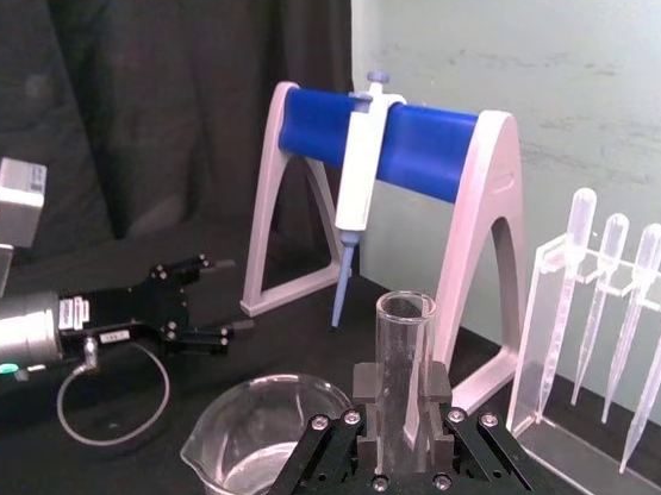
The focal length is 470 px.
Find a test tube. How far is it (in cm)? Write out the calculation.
Location: (405, 313)
Edge pixels: (377, 382), (427, 383)
Size in pixels = √((427 - 377)² + (383 - 382)²) = 50 px
True size ≈ 1.5 cm
Depth = focal length × true size / size in pixels = 470 × 1.5 / 50 = 14.1 cm
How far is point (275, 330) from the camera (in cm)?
56.6
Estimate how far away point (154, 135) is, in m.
0.77
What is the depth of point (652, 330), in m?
0.70
